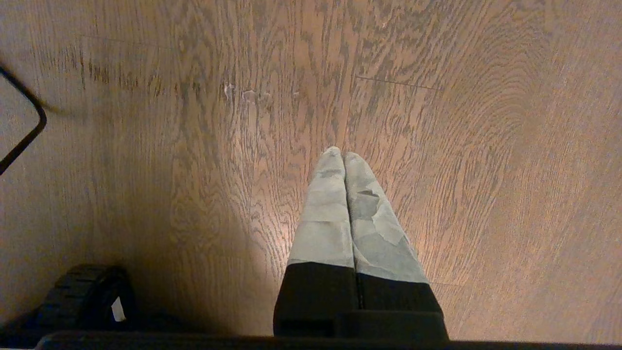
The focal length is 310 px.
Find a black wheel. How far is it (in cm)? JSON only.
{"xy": [89, 303], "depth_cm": 45.8}
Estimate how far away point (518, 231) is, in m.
0.557
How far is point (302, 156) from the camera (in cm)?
50.4
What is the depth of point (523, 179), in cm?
52.4
